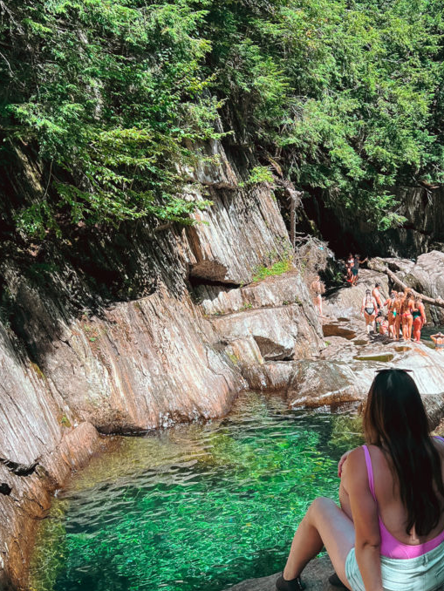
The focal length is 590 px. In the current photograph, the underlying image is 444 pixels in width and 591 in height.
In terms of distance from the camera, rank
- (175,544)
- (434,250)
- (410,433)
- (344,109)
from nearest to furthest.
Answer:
(410,433), (175,544), (344,109), (434,250)

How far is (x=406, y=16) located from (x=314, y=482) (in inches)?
949

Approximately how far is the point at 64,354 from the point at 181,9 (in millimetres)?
5865

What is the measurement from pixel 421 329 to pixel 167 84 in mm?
16042

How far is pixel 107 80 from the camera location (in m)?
8.87

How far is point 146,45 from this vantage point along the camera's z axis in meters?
9.48

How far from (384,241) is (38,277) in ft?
73.1

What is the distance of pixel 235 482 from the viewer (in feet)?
26.5

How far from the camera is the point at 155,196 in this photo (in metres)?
11.3

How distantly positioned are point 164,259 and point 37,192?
389 centimetres

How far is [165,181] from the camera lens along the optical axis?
1093cm

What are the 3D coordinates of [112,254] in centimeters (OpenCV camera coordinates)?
(-214, -79, 1141)

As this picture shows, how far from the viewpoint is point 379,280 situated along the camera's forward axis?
23.9m

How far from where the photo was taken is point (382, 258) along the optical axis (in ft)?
88.0

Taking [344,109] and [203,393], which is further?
[344,109]

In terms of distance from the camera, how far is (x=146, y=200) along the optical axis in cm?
1053

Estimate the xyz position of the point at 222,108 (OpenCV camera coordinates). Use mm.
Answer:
(0, -5209, 16186)

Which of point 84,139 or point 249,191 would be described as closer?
point 84,139

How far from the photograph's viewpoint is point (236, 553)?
6.34 meters

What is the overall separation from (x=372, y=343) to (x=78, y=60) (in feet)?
37.7

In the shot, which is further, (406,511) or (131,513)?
(131,513)

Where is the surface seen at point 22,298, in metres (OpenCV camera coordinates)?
(-2.96, 0.04, 8.68)

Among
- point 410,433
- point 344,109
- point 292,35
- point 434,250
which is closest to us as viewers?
point 410,433
